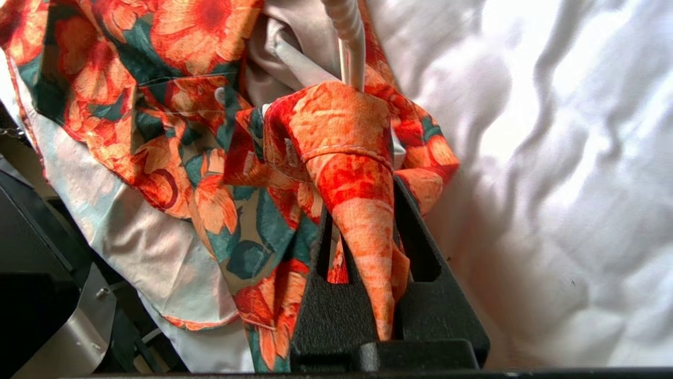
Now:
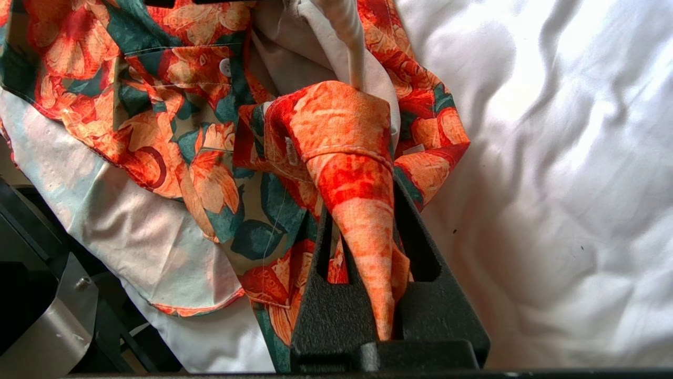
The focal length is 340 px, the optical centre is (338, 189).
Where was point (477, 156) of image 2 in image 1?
[470, 186]
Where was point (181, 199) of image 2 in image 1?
[190, 219]
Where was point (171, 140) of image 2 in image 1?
[180, 164]
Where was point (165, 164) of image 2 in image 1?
[176, 186]
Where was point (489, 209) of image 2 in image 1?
[482, 239]
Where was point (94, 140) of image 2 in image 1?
[114, 162]
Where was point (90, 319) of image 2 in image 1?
[107, 328]
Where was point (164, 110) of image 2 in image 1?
[174, 136]
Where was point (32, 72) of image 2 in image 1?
[62, 97]
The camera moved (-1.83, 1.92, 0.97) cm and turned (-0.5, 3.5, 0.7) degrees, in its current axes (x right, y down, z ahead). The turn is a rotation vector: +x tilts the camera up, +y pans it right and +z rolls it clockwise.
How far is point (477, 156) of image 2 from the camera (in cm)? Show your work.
Same point in image 1: (470, 186)
Lens distortion: small
Corrected for the turn = (470, 186) rotated by (0.5, -3.5, -0.7) degrees = (447, 182)
Disparity in x = 447 - 477 = -30 px
Pixels from centre = 447 - 338 = 109 px
Depth = (focal length * move right - pixels from centre * move ahead) / disparity = (340 * (-1.83) - 109 * 0.97) / (-30) = (-622.2 - 105.73) / (-30) = -727.93 / (-30) = 24.3 cm
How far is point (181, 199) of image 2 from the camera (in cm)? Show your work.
Same point in image 1: (190, 219)
Lens distortion: small
Corrected for the turn = (190, 219) rotated by (0.5, -3.5, -0.7) degrees = (165, 219)
Disparity in y = 219 - 199 = 20 px
Pixels from centre = 219 - 189 = 30 px
Depth = (focal length * move down - pixels from centre * move ahead) / disparity = (340 * 1.92 - 30 * 0.97) / 20 = (652.8 - 29.1) / 20 = 623.7 / 20 = 31.2 cm
